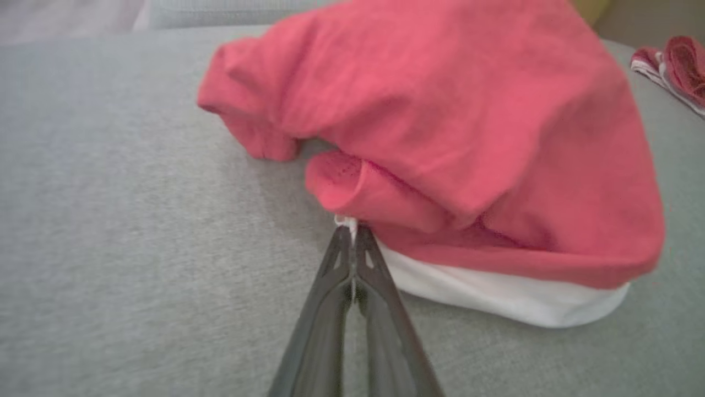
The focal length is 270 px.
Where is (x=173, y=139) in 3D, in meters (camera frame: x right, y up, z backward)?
(-0.100, 0.040, -0.148)

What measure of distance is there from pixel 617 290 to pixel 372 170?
12.2cm

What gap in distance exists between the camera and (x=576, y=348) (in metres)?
0.111

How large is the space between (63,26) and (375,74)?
1698 mm

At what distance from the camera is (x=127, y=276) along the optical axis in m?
0.104

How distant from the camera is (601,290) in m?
0.109

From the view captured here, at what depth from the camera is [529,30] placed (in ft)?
0.292

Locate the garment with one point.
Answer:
(441, 126)

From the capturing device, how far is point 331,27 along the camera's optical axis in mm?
82

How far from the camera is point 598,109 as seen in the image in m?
0.091

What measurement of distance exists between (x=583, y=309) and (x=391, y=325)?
102 mm

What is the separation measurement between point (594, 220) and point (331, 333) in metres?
0.106

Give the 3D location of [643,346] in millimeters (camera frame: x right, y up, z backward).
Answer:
(135, -63, -116)

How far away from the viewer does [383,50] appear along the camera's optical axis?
8.1 centimetres

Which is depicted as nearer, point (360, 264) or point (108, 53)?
point (360, 264)

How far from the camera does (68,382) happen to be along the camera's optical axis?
8.3 cm

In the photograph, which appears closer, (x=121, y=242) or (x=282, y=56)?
(x=282, y=56)
